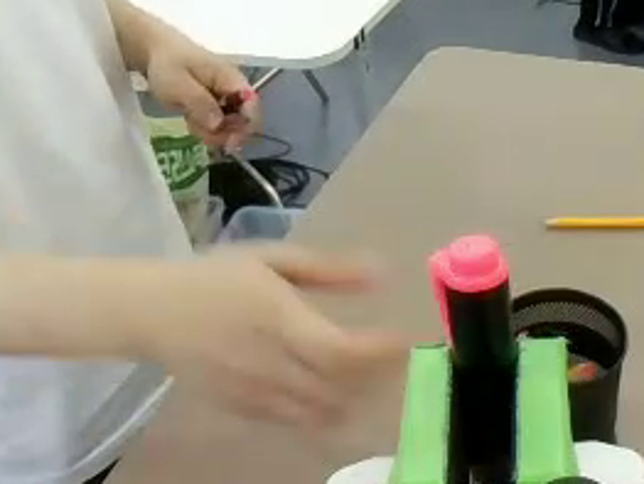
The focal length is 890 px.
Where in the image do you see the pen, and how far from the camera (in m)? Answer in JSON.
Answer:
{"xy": [475, 278], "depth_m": 0.133}

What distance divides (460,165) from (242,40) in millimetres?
424

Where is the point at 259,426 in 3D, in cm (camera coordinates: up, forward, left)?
(-13.0, 62.4, 4.7)

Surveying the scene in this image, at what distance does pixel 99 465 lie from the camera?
758mm

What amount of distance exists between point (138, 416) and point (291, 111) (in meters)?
2.16

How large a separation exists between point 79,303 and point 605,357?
0.31 meters

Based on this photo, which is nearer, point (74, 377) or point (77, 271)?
point (77, 271)

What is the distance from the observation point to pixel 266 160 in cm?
260.0

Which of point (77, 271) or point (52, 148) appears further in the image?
point (52, 148)

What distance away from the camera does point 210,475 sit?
0.59 m

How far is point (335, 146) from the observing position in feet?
8.77

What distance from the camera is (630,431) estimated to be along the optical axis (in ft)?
1.86

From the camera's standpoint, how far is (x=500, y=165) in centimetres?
83.1

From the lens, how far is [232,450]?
61.0 centimetres

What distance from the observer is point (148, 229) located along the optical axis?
759 mm

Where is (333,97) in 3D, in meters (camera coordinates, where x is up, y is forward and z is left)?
(0.472, 2.896, -0.031)

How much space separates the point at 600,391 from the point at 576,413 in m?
0.02
